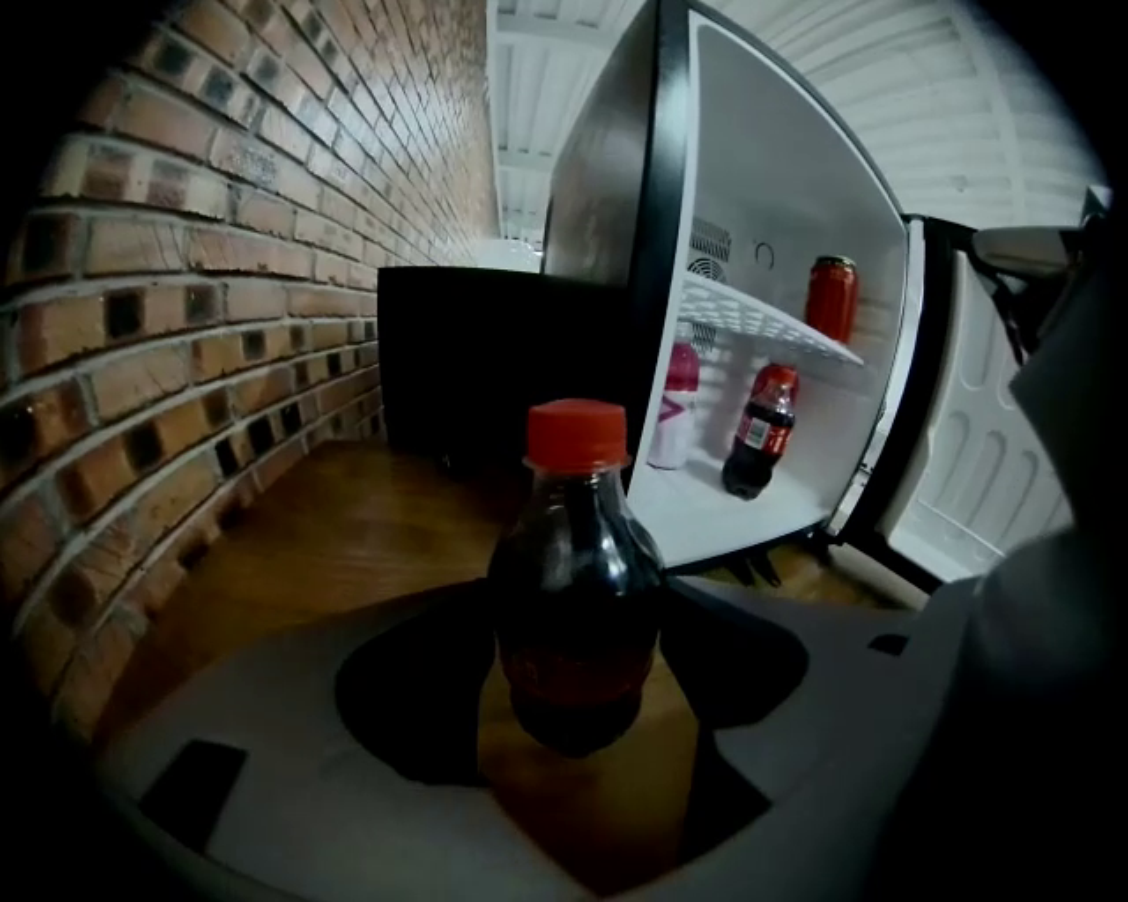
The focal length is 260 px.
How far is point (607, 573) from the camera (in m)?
0.080
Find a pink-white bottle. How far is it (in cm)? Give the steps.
Location: (675, 430)
Endpoints: (666, 468), (693, 349)
Size in pixels = sqrt((693 - 666)^2 + (468 - 349)^2) = 122 px
Real size: about 15.2 cm
Distance from the camera = focal length * real size / size in pixels = 260 * 15.2 / 122 = 32.4 cm
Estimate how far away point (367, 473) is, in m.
0.337
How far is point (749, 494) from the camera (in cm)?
28.4
